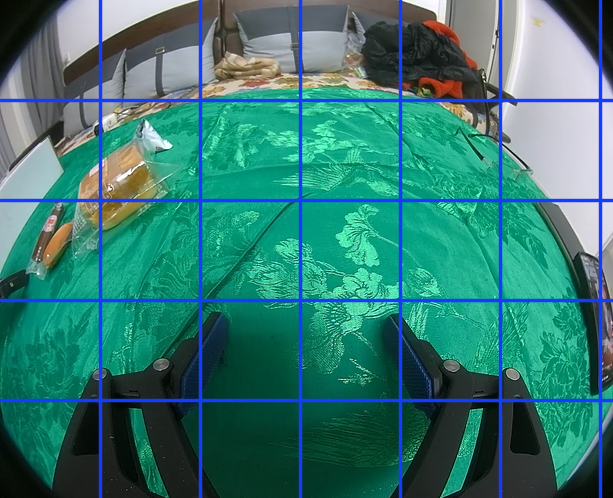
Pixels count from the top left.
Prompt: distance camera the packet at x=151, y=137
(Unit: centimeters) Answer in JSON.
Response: {"estimate_cm": 23.6}

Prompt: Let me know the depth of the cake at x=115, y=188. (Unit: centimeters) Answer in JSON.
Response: {"estimate_cm": 13.9}

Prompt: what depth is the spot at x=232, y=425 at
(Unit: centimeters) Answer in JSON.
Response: {"estimate_cm": 8.6}

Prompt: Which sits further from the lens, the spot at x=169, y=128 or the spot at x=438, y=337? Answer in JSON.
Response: {"estimate": "spot at x=169, y=128"}

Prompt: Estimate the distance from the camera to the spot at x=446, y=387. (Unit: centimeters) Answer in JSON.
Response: {"estimate_cm": 6.1}

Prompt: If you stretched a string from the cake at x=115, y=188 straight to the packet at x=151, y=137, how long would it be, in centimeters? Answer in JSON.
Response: {"estimate_cm": 14.7}

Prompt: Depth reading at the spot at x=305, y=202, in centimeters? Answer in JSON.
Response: {"estimate_cm": 17.5}

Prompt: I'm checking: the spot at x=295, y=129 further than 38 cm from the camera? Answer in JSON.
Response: {"estimate": false}

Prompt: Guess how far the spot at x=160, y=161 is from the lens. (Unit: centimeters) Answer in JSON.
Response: {"estimate_cm": 23.4}

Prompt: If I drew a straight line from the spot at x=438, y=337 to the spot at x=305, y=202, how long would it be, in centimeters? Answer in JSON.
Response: {"estimate_cm": 13.1}

